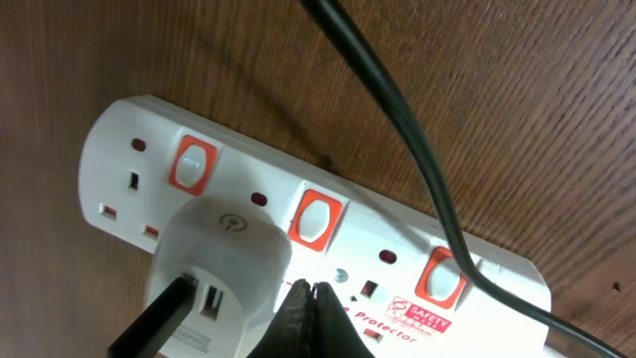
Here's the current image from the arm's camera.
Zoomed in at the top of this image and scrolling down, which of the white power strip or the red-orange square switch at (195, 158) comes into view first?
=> The red-orange square switch.
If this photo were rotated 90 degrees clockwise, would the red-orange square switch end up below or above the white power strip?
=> Above.
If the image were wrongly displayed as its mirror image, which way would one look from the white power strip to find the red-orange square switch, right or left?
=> Right.
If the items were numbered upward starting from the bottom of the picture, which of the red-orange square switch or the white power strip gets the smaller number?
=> The white power strip.
